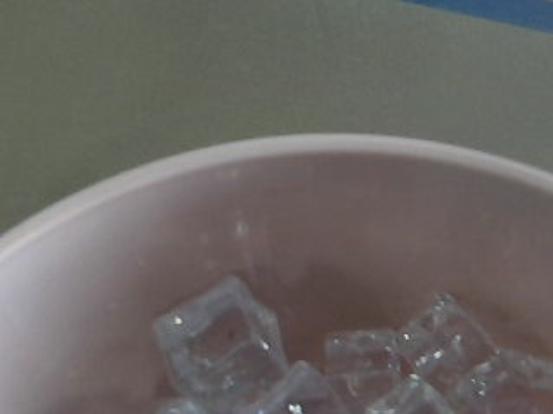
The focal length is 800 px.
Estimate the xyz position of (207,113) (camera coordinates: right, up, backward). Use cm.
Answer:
(-2.1, 2.8, -24.4)

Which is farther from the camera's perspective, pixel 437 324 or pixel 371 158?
pixel 437 324

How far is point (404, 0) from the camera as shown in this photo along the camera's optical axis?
0.250 meters

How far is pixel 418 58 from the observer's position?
0.247 m

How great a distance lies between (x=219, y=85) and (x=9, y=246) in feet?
0.392

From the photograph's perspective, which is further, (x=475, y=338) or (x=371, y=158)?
(x=475, y=338)

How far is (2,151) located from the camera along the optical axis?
0.793 feet

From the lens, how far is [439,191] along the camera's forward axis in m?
0.150

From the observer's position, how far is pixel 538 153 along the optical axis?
24.1 centimetres

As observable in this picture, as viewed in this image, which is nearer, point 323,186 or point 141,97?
point 323,186

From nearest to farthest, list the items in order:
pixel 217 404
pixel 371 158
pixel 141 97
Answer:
pixel 371 158
pixel 217 404
pixel 141 97

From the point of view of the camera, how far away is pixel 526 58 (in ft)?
0.809

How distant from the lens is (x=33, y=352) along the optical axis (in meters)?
0.169

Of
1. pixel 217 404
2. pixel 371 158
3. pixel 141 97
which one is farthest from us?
pixel 141 97

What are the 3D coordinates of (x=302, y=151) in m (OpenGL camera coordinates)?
(0.005, 0.010, -0.142)

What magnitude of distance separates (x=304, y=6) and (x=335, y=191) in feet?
0.373

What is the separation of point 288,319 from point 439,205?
59 mm

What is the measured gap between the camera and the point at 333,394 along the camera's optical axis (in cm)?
18.9

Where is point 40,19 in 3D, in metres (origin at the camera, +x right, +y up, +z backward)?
(-0.073, 0.058, -0.250)

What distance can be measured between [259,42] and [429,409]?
12.3 centimetres

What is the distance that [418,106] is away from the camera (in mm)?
244

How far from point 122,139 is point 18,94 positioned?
0.035m

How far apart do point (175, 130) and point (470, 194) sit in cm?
11.7
